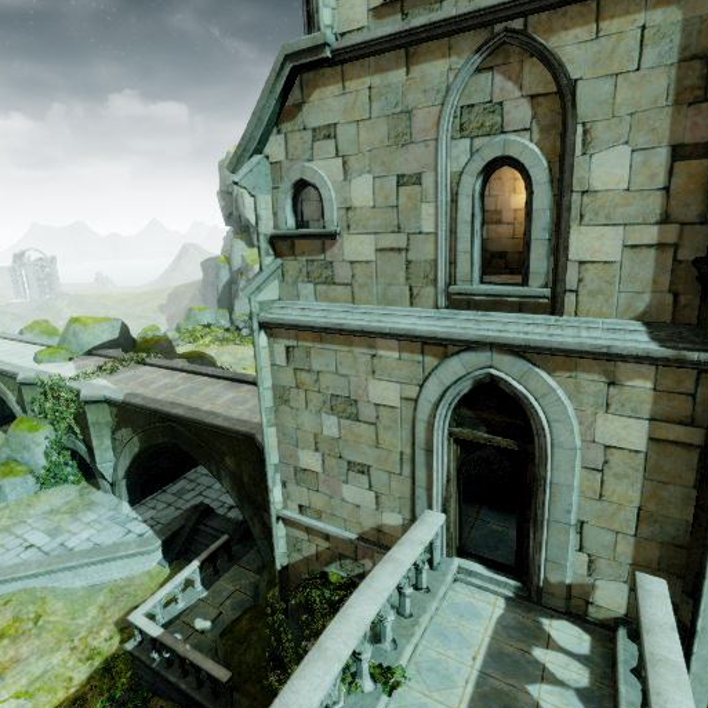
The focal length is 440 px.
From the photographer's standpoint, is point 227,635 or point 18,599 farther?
point 18,599

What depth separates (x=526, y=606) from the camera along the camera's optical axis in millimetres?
7719

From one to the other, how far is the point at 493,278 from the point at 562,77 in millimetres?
8631

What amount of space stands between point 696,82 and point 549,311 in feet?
10.3

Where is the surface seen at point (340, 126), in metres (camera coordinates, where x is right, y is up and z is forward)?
(-0.24, 3.89, 7.28)

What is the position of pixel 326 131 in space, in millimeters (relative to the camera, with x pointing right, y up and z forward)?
(-481, 3874, 7426)

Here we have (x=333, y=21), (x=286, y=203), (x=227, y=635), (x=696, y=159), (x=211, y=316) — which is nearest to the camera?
(x=696, y=159)

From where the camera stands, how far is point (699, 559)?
625cm

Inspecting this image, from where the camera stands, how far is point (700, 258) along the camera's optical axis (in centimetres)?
548

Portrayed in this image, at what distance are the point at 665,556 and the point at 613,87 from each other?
6.39 m

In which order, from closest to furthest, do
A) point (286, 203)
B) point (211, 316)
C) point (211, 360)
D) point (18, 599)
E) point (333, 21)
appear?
point (333, 21) < point (286, 203) < point (18, 599) < point (211, 360) < point (211, 316)

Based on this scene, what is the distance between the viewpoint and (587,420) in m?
6.52

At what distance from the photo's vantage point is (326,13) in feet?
22.1

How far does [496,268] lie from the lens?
48.6 ft

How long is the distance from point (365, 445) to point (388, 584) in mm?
2997

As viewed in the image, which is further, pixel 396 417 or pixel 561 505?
pixel 396 417

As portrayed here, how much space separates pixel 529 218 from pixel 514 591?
6190mm

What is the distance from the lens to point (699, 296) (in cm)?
565

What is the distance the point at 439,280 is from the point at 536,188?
1924 mm

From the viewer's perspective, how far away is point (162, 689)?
40.1 feet

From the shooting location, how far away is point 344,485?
9.15 metres

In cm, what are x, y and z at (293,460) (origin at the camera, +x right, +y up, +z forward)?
(-132, -226, 969)

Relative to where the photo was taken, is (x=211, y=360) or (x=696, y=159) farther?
(x=211, y=360)
